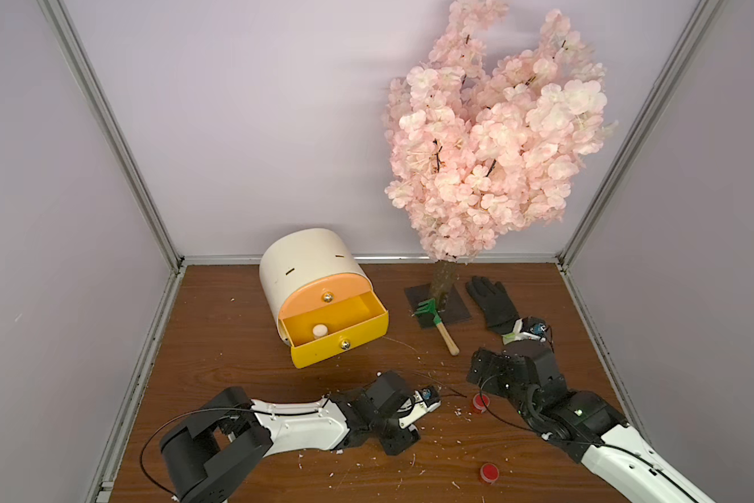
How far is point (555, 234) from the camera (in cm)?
118.9
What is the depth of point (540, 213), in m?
0.730
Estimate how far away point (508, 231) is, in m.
0.802
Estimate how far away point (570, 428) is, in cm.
51.8
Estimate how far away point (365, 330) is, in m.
0.862
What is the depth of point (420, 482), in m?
0.836
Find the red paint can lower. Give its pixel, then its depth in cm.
(489, 471), 81.4 cm
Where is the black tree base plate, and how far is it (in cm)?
(453, 309), 110.5 cm
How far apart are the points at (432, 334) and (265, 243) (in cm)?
47.5
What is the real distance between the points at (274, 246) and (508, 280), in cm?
67.3
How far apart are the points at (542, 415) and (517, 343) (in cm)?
10.7
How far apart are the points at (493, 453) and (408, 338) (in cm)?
33.5
